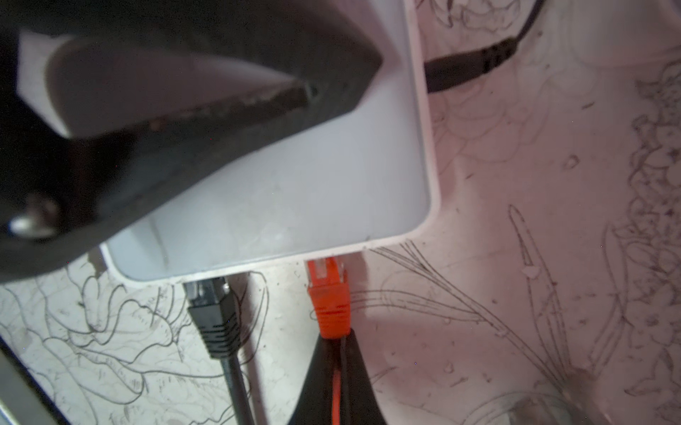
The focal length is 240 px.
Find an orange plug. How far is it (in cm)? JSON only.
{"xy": [330, 289], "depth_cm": 8.2}
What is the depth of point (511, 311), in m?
0.089
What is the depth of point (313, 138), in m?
0.064
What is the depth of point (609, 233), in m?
0.082
